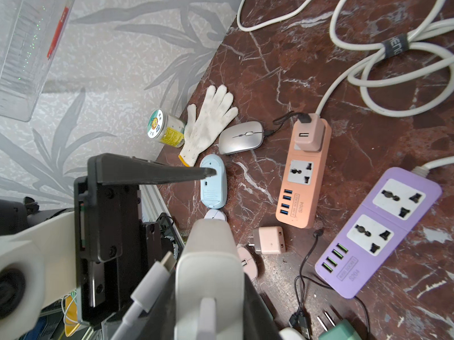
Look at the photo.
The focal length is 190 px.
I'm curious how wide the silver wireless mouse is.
0.057 m.
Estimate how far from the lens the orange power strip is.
0.296 m.
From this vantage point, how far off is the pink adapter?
0.258 m.
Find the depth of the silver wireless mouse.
0.395 m.
